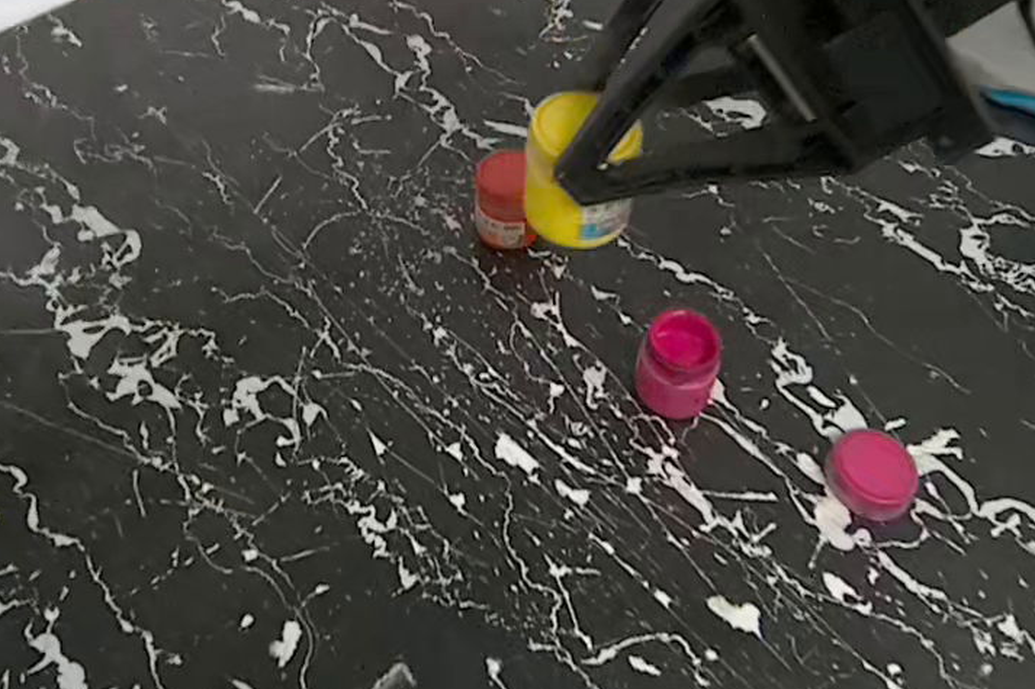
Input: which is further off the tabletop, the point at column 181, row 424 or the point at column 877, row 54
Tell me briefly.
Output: The point at column 877, row 54 is higher.
